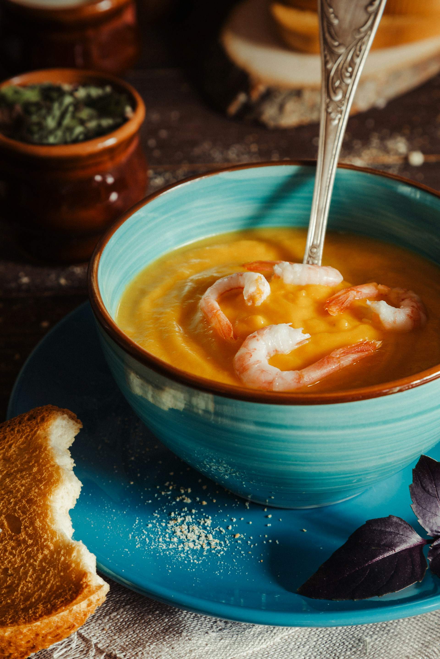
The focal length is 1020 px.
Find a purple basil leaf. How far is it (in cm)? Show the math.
Pixel: (371, 563)
Edge pixels: (299, 594), (422, 538)
Apparent size = sqrt((422 - 299)**2 + (594 - 538)**2) = 135 px
Physical size ~ 4.3 cm
Depth = focal length * physical size / apparent size = 1020 * 4.3 / 135 = 32.5 cm
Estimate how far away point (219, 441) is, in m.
0.328
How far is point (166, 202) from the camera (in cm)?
41.7
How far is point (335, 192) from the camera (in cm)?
43.4
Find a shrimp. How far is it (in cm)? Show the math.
Pixel: (284, 345)
Edge pixels: (233, 361), (380, 345)
Apparent size = sqrt((380 - 233)**2 + (361 - 345)**2) = 148 px
Physical size ~ 5.1 cm
Depth = focal length * physical size / apparent size = 1020 * 5.1 / 148 = 35.1 cm
